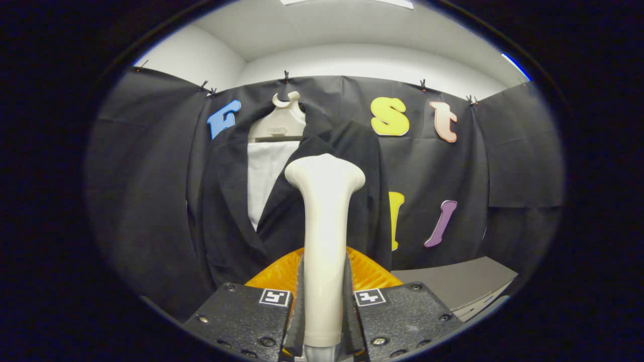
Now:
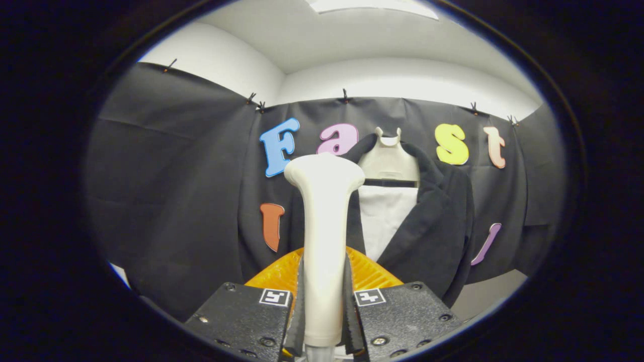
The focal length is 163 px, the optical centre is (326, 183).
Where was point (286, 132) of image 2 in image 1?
[228, 113]
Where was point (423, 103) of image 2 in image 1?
[364, 79]
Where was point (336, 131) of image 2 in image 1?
hidden
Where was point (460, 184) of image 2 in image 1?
[357, 138]
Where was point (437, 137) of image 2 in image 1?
[373, 109]
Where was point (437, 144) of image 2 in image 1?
[373, 115]
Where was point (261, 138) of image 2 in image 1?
[209, 120]
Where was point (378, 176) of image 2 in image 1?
[268, 133]
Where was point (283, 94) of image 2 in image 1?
[239, 81]
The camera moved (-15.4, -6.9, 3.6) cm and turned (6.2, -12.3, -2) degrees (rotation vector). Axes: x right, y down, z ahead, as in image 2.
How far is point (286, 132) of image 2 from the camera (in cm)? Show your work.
Same point in image 1: (228, 113)
Lens distortion: too large to triangulate
Depth by eye ≈ 84.7 cm
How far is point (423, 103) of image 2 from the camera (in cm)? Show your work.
Same point in image 1: (364, 79)
Lens distortion: too large to triangulate
Depth by eye ≈ 68.1 cm
